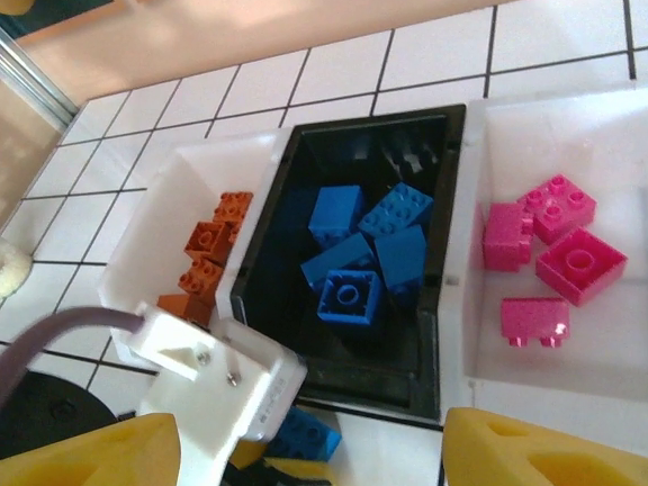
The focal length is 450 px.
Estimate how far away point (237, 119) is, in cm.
50.0
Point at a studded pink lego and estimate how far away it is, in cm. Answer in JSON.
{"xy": [581, 266], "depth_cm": 24.9}
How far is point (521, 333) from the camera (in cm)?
23.1
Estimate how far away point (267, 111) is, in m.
0.48
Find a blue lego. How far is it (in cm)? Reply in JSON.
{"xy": [405, 207], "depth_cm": 31.7}
